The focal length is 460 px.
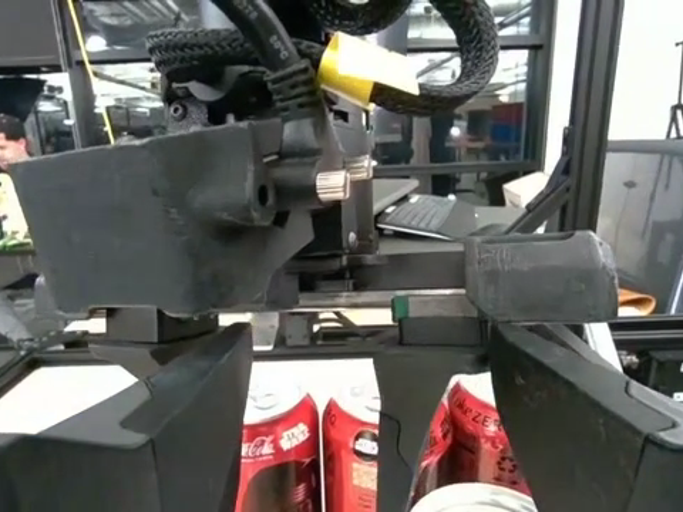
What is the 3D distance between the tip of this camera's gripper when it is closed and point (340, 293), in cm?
4.2

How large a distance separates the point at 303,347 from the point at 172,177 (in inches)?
22.04

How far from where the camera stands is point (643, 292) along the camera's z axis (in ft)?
3.515

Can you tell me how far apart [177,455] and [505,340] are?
6.6 centimetres

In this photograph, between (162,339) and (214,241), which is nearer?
(214,241)

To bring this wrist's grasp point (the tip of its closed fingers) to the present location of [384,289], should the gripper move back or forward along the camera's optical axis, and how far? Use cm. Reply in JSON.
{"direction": "forward", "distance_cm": 3.7}

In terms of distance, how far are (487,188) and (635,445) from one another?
11.454 feet

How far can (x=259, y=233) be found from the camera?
9.2 centimetres

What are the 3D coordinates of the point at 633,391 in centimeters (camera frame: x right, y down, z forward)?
(4.5, 2.1, 7.2)

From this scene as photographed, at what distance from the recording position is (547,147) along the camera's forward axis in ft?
10.494

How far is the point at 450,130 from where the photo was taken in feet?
11.613

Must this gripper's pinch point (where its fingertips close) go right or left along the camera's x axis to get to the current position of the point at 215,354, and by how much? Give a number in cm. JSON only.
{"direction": "left", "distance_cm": 2.8}

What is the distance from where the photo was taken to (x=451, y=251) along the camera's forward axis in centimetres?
14.1

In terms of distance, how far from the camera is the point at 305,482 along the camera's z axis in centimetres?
22.1

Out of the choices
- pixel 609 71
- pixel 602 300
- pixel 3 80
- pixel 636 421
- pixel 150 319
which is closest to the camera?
pixel 636 421

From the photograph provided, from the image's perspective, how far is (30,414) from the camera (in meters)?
0.494

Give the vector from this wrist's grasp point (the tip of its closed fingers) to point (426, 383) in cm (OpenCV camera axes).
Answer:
(1.9, 1.6, 2.1)

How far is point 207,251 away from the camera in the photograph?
0.272 feet

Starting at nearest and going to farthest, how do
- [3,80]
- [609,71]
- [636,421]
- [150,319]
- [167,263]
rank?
1. [636,421]
2. [167,263]
3. [150,319]
4. [609,71]
5. [3,80]

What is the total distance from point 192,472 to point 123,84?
3.337 metres

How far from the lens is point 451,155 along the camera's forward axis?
3.549 m

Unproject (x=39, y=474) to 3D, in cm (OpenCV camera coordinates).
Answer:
(-2.6, 1.8, 3.7)

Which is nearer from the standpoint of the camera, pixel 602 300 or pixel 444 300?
pixel 602 300

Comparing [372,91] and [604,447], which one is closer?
[604,447]

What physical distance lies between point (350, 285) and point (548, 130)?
11.321ft

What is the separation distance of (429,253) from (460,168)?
11.152 feet

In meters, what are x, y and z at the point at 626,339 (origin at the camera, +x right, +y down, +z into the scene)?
(0.381, 0.112, 0.629)
